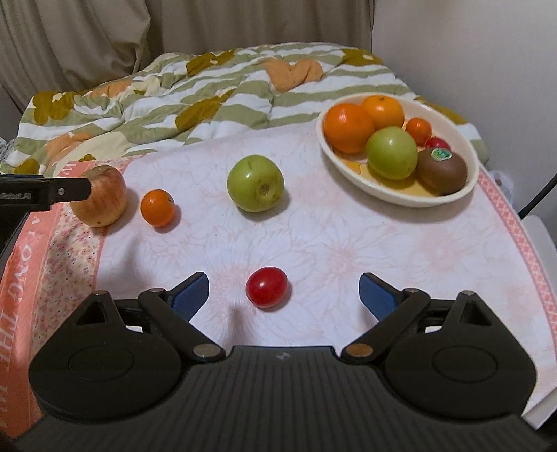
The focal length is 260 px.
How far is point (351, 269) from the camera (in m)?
0.211
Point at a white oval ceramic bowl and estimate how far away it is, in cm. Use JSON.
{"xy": [441, 126], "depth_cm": 29.3}
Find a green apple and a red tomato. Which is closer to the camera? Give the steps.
Green apple: pixel (256, 181), depth ≈ 22.2 cm
Red tomato: pixel (267, 284), depth ≈ 18.1 cm
Comparison: 18.1 < 22.2
Answer: red tomato
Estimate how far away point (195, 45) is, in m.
1.109
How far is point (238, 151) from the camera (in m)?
0.309
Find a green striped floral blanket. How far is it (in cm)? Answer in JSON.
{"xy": [184, 99], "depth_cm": 77.7}
